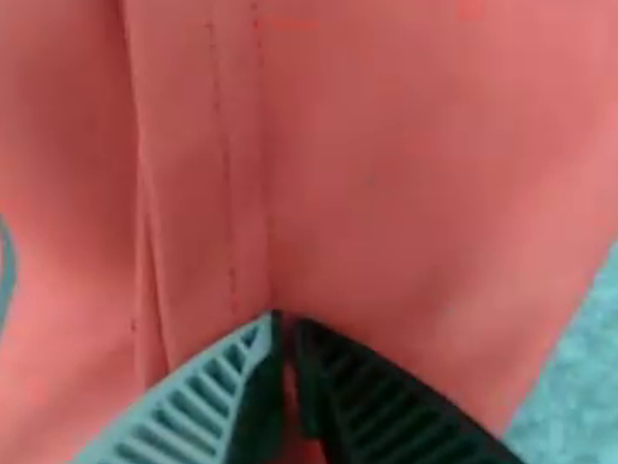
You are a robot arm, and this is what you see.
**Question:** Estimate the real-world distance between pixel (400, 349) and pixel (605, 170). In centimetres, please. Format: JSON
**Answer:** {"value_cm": 4.3}

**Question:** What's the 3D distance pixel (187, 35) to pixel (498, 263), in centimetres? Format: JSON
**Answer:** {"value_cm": 5.9}

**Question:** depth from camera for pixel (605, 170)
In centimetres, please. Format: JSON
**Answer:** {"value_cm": 11.6}

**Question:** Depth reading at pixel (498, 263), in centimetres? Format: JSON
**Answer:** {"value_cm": 12.1}

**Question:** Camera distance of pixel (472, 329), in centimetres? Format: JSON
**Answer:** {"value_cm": 12.5}

